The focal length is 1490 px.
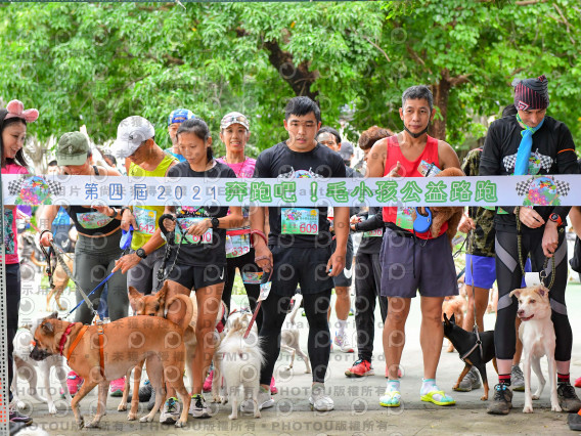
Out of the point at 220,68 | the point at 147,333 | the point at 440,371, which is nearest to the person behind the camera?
the point at 147,333

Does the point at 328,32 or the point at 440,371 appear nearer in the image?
the point at 440,371

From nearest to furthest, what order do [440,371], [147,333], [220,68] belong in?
1. [147,333]
2. [440,371]
3. [220,68]

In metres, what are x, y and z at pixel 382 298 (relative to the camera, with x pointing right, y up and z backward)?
(0.77, -0.68, -12.55)

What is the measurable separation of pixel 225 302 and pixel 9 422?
9.75 ft

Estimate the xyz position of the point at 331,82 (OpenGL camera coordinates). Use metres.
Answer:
(0.71, 2.33, -25.62)

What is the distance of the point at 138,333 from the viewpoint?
928cm

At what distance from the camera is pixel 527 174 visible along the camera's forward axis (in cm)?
980

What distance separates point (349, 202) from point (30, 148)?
162 feet

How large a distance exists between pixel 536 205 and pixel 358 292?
4299 millimetres

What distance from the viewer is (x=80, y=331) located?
9340 millimetres

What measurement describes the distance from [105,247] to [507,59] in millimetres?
17304

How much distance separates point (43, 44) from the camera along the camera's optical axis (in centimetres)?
2643

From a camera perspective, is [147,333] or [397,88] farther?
[397,88]

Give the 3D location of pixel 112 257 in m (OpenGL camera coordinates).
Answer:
(-1.33, -0.29, -11.12)

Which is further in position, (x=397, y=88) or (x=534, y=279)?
(x=397, y=88)

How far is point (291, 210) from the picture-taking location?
1001 cm

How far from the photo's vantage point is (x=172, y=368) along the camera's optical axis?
369 inches

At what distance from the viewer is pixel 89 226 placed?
1093 centimetres

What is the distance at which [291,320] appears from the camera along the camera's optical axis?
13.3 metres

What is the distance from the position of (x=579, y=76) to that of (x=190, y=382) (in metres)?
18.1

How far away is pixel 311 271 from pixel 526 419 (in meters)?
1.74

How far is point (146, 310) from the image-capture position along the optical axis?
953 cm
